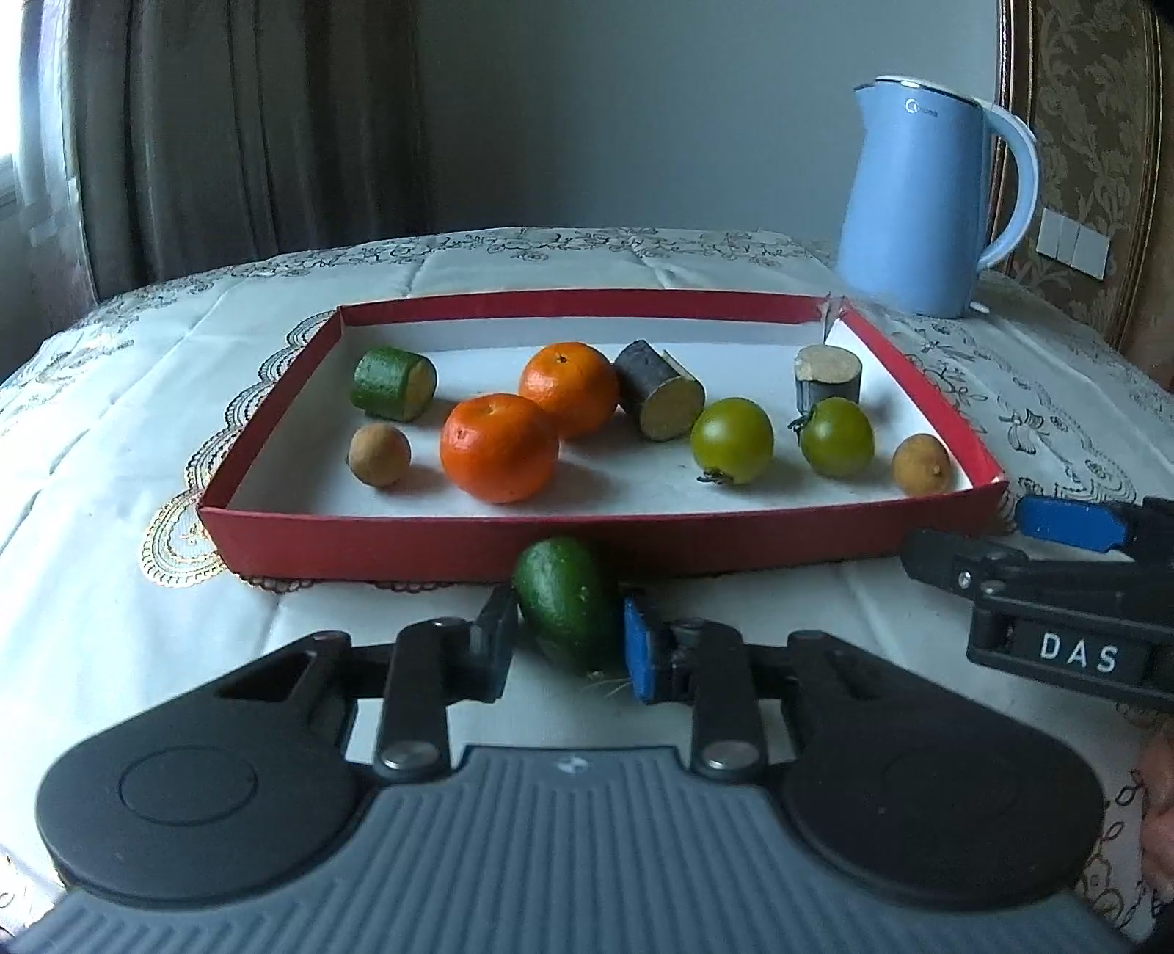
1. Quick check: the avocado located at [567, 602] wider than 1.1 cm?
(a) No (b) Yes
b
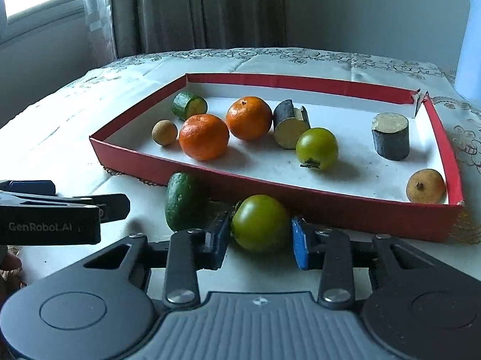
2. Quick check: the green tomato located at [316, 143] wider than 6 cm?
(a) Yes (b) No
b
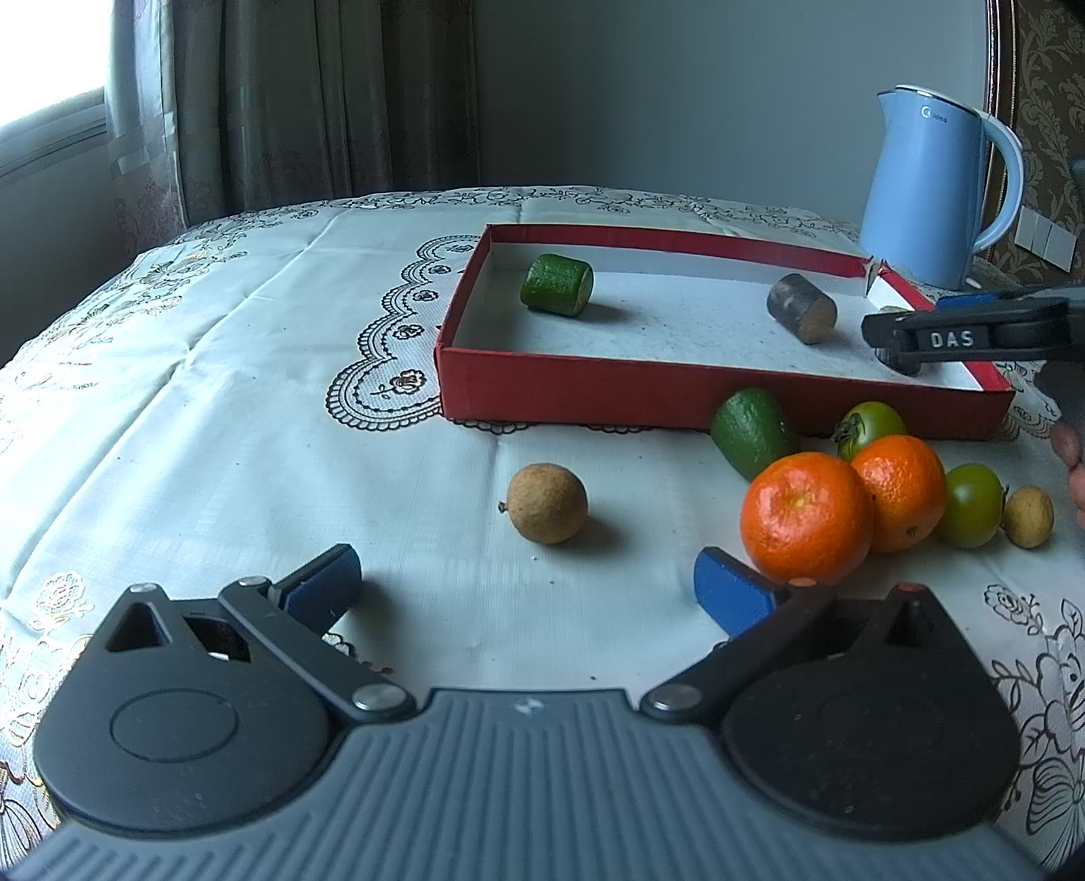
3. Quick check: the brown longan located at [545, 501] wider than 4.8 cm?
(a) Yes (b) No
b
